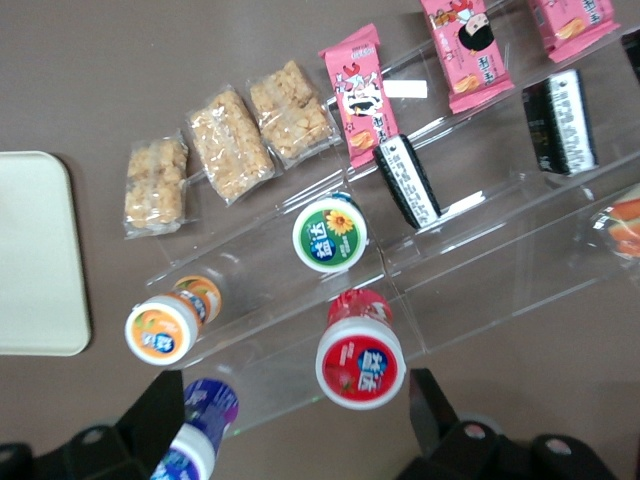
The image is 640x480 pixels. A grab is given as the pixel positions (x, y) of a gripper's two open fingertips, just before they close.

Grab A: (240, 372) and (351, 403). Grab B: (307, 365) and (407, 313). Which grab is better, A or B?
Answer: B

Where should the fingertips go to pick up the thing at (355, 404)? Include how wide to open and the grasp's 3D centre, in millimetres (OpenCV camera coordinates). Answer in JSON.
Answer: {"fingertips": [[304, 345], [413, 349]], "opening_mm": 74, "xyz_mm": [23, 73, 262]}

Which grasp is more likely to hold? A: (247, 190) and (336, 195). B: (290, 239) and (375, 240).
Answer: B

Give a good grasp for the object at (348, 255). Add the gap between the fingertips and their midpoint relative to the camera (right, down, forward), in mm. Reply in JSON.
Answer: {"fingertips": [[286, 230], [379, 240]], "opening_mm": 76, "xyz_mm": [6, -4, 315]}

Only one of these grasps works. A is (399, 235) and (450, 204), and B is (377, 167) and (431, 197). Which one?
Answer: A

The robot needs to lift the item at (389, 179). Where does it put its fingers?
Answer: [[376, 196], [433, 168]]

